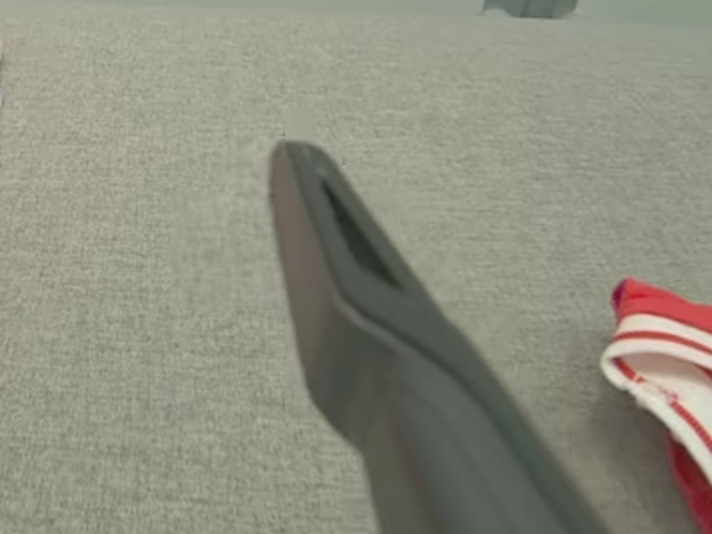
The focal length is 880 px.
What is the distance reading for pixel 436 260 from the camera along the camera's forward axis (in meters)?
0.30

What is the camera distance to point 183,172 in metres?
0.31

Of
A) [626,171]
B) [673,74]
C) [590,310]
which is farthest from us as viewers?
[673,74]

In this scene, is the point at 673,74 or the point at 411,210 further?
the point at 673,74

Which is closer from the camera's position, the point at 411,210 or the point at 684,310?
the point at 684,310

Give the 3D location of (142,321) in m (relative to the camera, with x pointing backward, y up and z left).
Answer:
(-0.255, -0.017, 0.059)

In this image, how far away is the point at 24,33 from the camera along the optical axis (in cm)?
38.6

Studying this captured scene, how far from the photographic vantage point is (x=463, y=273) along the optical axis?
0.29m

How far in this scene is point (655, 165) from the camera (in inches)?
14.18

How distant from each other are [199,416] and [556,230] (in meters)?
0.14

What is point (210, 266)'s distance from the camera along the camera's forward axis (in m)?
0.28

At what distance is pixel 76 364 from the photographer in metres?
0.24

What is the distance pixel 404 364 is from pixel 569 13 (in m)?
0.78

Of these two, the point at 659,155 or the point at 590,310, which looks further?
the point at 659,155

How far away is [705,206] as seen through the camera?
344 mm

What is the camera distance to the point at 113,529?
209 mm

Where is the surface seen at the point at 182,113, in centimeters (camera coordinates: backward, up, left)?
(-34.1, 5.9, 6.5)

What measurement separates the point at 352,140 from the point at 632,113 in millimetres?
117

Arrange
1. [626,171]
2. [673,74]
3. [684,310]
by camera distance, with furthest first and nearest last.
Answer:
1. [673,74]
2. [626,171]
3. [684,310]

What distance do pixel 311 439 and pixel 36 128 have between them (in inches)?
6.40

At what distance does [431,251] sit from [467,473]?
22.4cm

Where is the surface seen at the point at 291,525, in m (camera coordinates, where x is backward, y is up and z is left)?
(-0.221, -0.060, 0.016)
